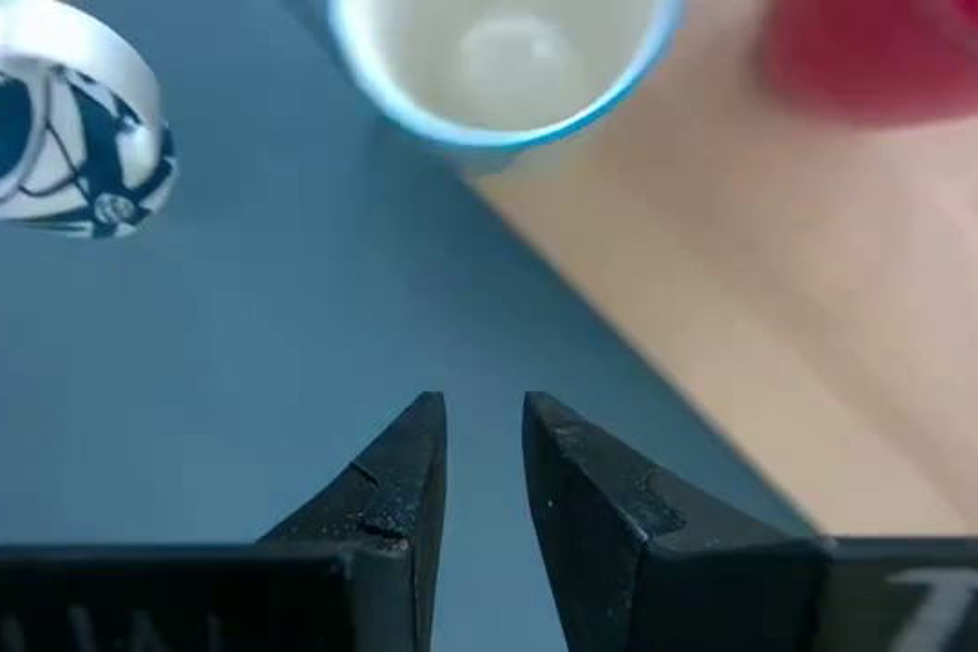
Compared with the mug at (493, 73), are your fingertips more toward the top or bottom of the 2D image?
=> bottom
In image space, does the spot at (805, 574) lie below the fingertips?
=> yes
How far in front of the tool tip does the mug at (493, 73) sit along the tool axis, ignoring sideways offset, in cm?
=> 17.8 cm
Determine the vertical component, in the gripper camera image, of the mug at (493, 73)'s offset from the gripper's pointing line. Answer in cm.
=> 7.0 cm up
